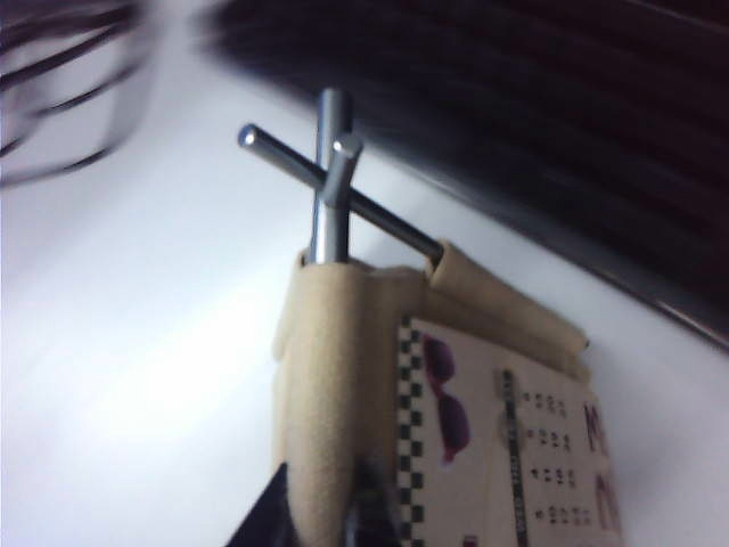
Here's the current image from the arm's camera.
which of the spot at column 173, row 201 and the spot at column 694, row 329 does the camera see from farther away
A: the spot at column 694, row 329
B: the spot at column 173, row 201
B: the spot at column 173, row 201
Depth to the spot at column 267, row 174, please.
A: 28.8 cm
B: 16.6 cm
A: 28.8 cm
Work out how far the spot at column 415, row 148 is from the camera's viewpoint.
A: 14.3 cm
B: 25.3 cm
B: 25.3 cm
